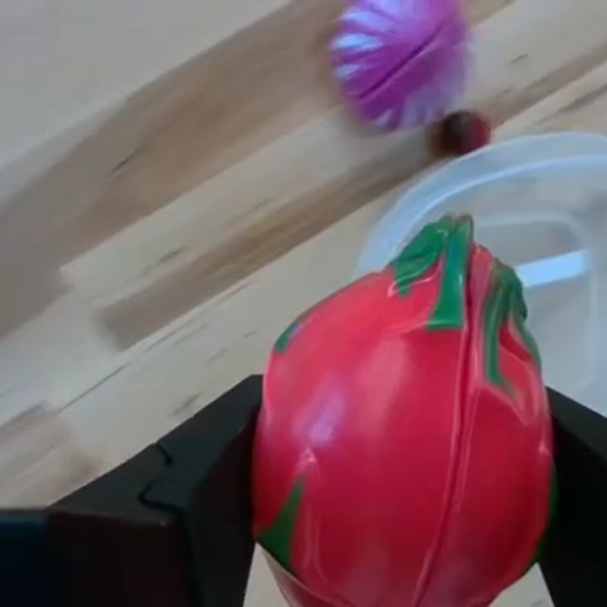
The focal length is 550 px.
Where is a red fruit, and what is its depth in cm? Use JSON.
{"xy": [403, 449], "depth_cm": 7.3}
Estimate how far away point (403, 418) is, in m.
0.07
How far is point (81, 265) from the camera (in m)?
0.23
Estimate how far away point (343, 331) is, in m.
0.08
